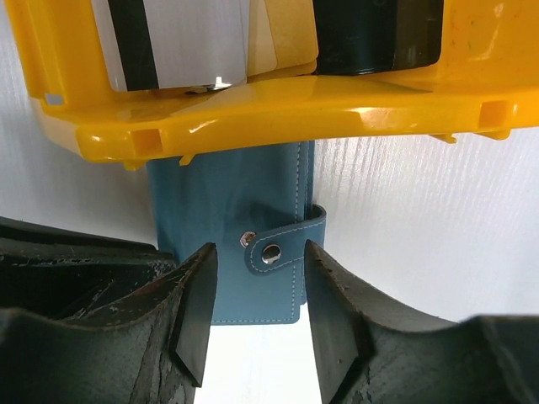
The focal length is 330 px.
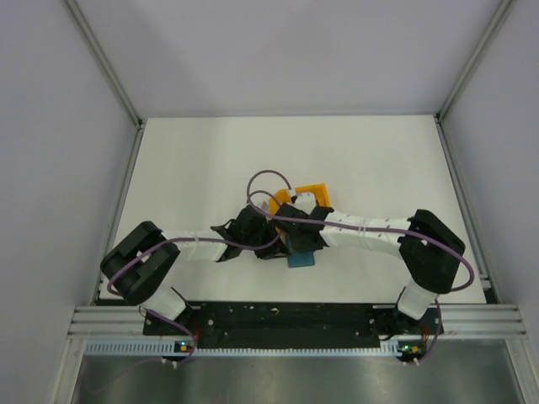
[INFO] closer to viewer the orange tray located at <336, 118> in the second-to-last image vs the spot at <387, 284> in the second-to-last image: the orange tray located at <336, 118> in the second-to-last image
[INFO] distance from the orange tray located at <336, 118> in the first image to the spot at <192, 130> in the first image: 38 millimeters
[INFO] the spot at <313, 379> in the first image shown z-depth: 224 millimeters
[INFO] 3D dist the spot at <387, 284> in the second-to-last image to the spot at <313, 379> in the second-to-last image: 86 millimeters
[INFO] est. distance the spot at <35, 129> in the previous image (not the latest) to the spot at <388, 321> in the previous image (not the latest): 173 millimeters
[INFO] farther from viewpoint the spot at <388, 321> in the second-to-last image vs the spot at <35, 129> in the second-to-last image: the spot at <35, 129> in the second-to-last image
